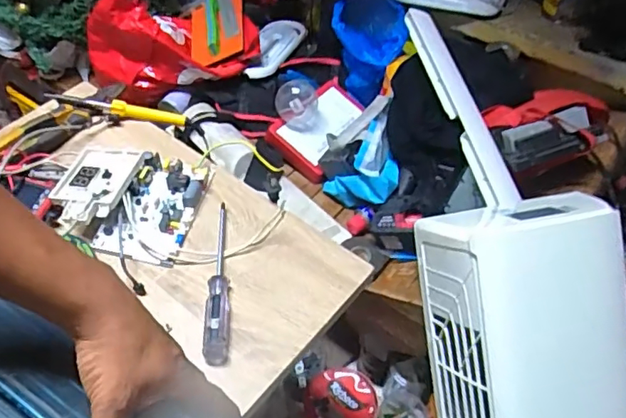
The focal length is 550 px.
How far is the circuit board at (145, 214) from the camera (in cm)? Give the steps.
Edges: (176, 159), (131, 259)
Actual size across the line of sight ~ 15.0 cm
Size in pixels = sqrt((176 - 131)**2 + (259 - 159)**2) = 110 px
Depth = focal length * actual size / size in pixels = 550 * 15.0 / 110 = 75.0 cm
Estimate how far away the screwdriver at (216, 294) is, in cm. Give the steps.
Edges: (225, 205), (214, 366)
Actual size across the line of sight ~ 20.0 cm
Size in pixels = sqrt((225 - 214)**2 + (366 - 205)**2) = 161 px
Depth = focal length * actual size / size in pixels = 550 * 20.0 / 161 = 68.3 cm
